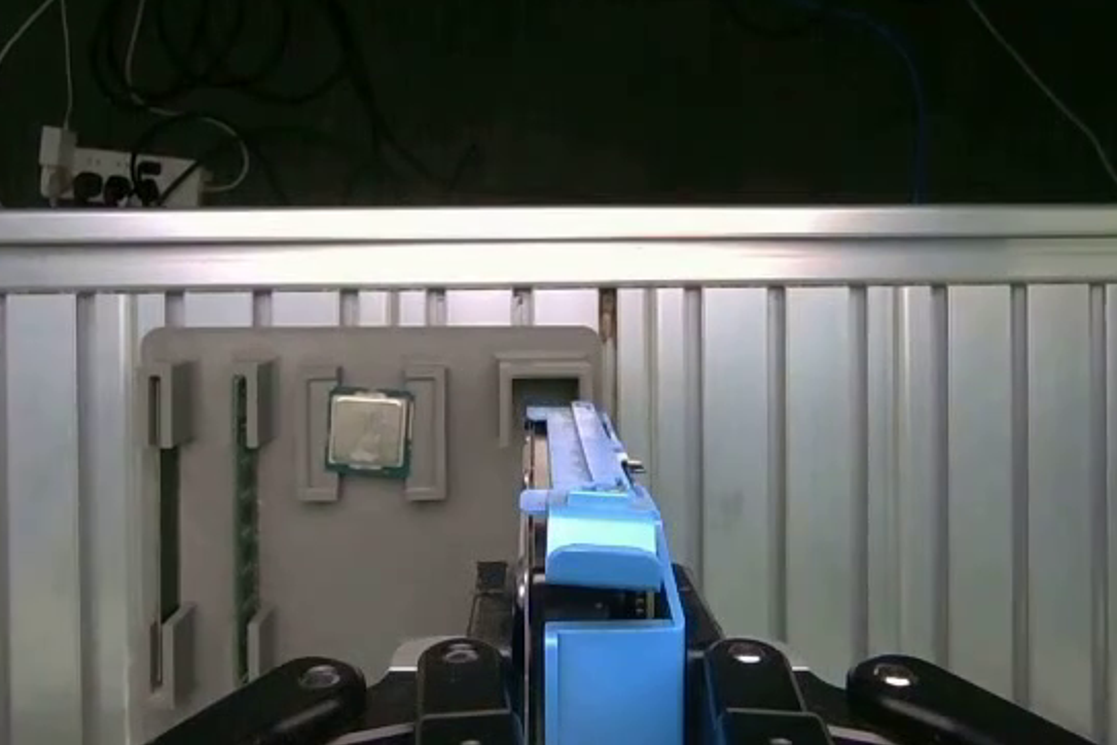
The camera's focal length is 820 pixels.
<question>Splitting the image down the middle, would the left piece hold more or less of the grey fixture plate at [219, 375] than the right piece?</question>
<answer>more</answer>
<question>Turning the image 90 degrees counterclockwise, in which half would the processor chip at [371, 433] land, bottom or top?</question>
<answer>bottom</answer>
